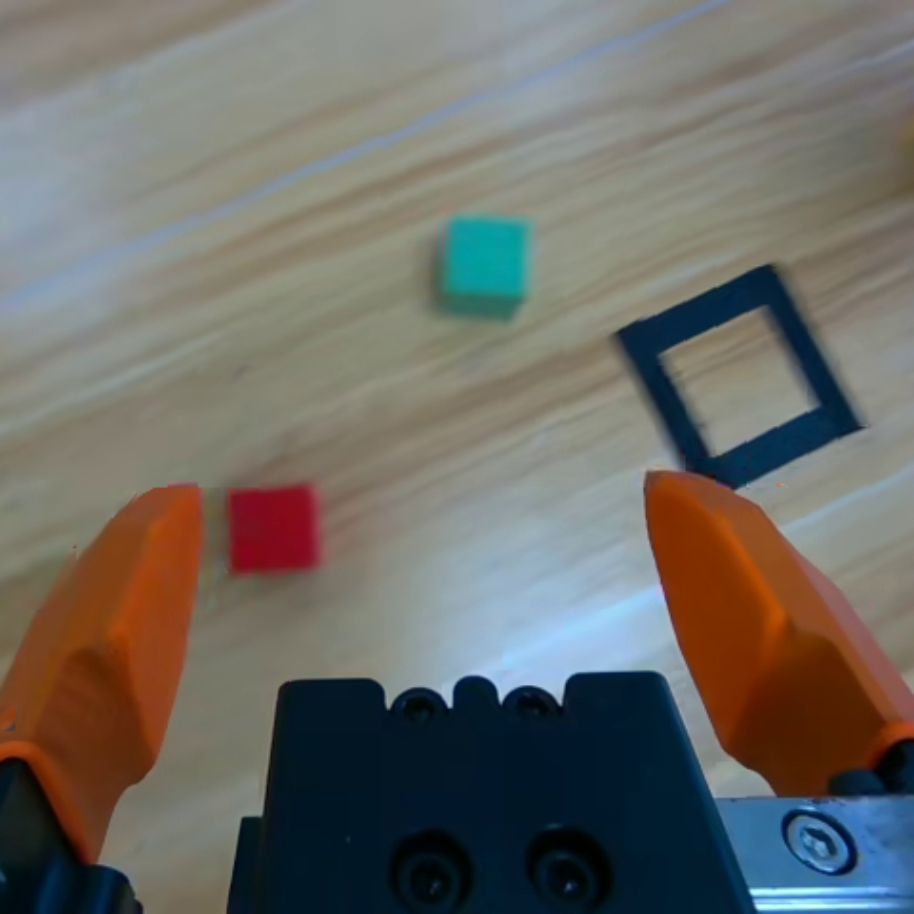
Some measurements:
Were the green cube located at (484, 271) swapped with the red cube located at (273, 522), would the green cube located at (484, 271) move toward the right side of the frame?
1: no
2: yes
1

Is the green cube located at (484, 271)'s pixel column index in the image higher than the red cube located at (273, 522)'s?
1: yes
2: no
1

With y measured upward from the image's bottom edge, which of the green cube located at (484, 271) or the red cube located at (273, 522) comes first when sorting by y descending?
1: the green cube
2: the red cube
1

